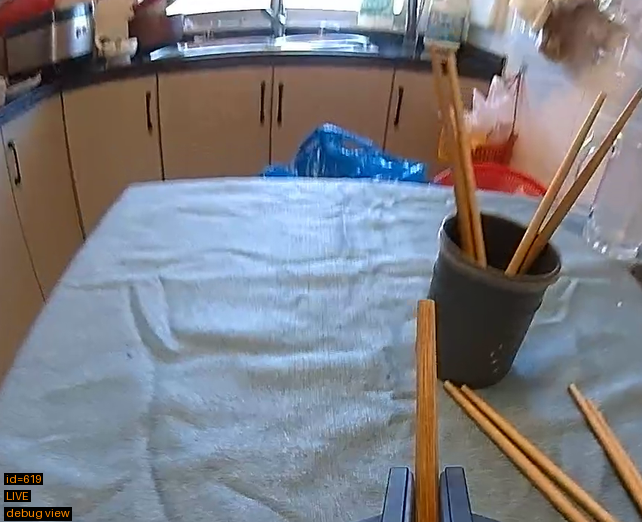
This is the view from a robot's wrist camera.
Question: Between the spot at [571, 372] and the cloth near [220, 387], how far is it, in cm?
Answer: 26.7 cm

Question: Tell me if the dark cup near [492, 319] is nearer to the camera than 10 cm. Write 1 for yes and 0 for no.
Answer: 0

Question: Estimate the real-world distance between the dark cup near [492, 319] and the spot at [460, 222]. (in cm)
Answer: 7.2 cm

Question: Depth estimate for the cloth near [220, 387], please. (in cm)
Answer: 30.2 cm

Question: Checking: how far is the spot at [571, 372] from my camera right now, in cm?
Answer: 31.9 cm

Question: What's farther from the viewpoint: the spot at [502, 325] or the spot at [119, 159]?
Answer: the spot at [119, 159]

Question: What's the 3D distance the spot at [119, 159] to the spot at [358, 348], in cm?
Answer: 140.0 cm

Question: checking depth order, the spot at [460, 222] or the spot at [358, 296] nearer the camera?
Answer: the spot at [460, 222]

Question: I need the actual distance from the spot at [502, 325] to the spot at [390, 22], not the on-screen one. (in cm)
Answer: 183.7 cm

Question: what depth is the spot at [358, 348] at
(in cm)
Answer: 33.8 cm

